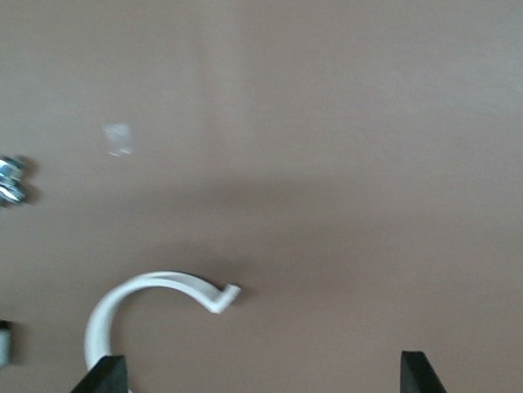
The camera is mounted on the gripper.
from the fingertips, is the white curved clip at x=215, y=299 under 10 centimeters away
No
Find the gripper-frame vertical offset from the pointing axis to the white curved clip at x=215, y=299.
Down: 7.4 centimeters
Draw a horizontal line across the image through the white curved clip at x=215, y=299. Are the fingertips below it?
Yes
